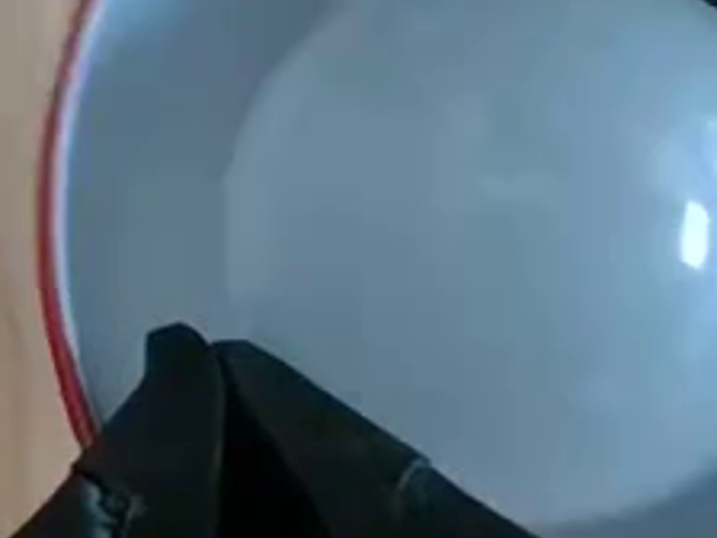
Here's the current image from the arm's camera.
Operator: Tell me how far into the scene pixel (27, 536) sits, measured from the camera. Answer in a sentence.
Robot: Pixel (27, 536) sits about 6.3 cm away.
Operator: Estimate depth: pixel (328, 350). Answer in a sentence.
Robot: It's 13.8 cm away.
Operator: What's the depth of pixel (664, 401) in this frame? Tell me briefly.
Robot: 14.4 cm.
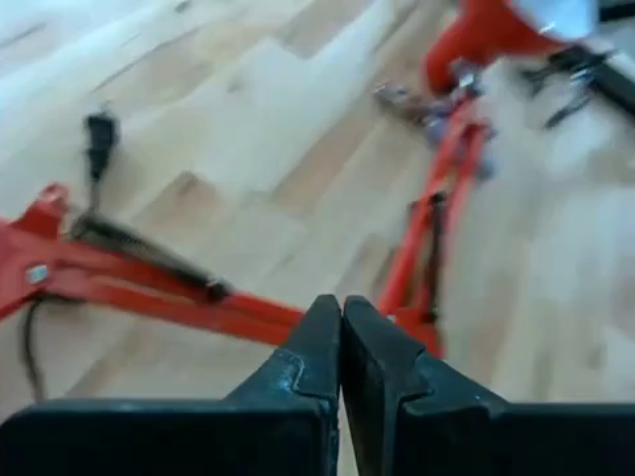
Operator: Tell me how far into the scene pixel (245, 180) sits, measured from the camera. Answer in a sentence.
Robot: Pixel (245, 180) sits about 31.8 cm away.
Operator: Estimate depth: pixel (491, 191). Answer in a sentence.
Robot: It's 42.1 cm away.
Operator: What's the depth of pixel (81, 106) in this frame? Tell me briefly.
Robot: 29.5 cm.
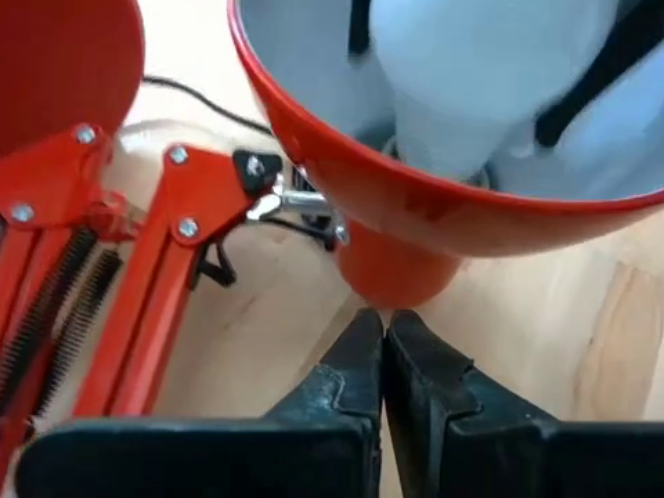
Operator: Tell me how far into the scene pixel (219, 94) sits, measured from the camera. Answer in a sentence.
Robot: Pixel (219, 94) sits about 29.5 cm away.
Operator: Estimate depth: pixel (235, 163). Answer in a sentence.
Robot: It's 15.3 cm away.
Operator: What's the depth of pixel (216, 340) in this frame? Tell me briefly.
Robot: 20.7 cm.
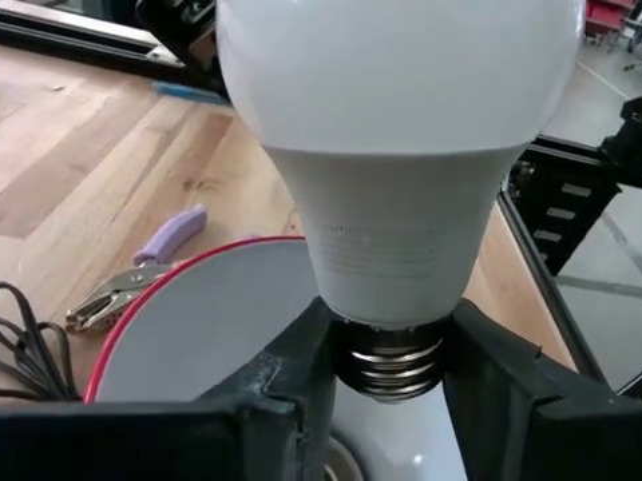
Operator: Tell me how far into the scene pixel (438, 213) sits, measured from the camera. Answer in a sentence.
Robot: Pixel (438, 213) sits about 6.9 cm away.
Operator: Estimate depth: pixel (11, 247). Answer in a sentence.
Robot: It's 29.3 cm away.
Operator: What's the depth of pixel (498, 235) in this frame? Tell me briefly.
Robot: 42.1 cm.
